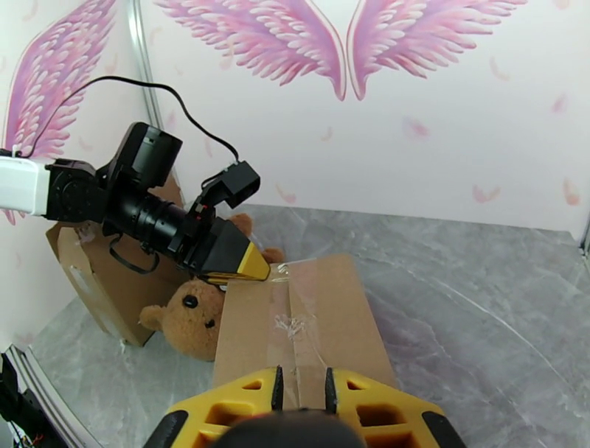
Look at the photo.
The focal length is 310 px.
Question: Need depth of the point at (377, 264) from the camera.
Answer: 55.5 centimetres

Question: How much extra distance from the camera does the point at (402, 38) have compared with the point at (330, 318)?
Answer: 25.6 centimetres

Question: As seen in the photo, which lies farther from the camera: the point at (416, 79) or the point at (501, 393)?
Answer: the point at (416, 79)

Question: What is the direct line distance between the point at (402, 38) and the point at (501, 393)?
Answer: 61.7 centimetres

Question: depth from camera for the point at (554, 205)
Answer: 50.9 centimetres

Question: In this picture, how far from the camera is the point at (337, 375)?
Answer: 8.2 centimetres

